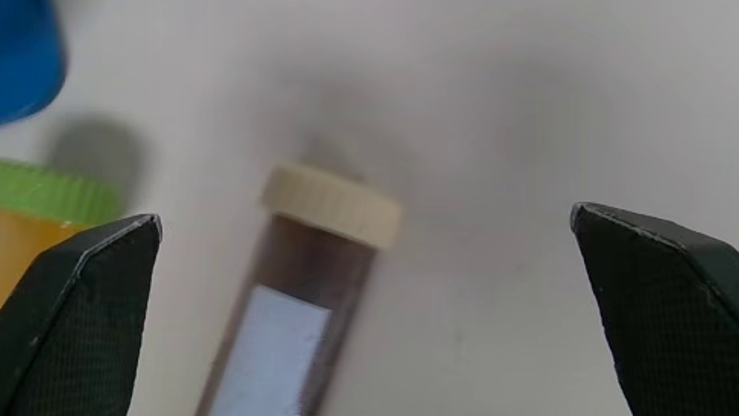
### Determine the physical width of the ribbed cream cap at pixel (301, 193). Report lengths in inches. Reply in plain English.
The real width of the ribbed cream cap at pixel (301, 193) is roughly 0.5 in.

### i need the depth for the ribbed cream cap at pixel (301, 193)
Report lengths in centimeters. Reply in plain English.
The distance from the camera to the ribbed cream cap at pixel (301, 193) is 14.3 cm.

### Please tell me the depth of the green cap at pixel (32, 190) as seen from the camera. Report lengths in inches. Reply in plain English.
Relative to the camera, the green cap at pixel (32, 190) sits at a depth of 6.0 in.

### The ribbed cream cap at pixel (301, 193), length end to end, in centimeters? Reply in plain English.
In the real world, the longest dimension of the ribbed cream cap at pixel (301, 193) is about 3.4 cm.

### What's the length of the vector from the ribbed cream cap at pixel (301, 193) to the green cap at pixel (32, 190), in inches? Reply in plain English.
distance from the ribbed cream cap at pixel (301, 193) to the green cap at pixel (32, 190) is roughly 2.7 in

